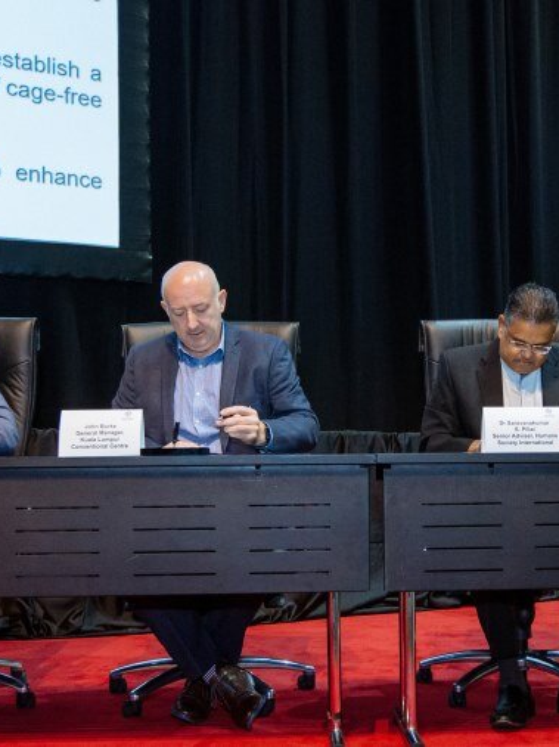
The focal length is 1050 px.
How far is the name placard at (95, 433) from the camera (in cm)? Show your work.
Edge pixels: (57, 434), (143, 432)
Real size ≈ 18.9 cm
Size in the image = √((143 - 57)² + (434 - 432)²) = 86 px
Distance from the camera = focal length × real size / size in the image = 1050 × 18.9 / 86 = 230.8 cm
